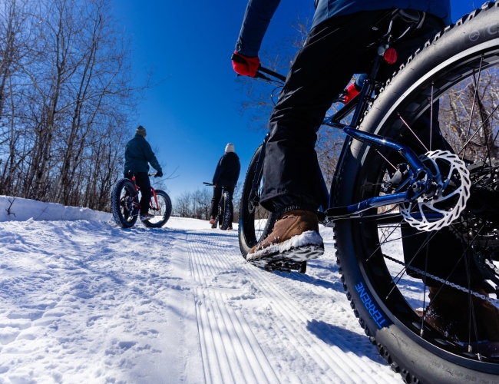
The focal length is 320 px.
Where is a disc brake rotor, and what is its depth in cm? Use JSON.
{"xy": [443, 195], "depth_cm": 61.7}
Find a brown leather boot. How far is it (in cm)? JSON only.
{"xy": [290, 239], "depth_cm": 76.9}
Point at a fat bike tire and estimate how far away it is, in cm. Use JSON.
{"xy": [252, 213], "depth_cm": 157.0}
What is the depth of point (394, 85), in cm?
71.0
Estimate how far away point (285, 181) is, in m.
0.84
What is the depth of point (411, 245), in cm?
80.0
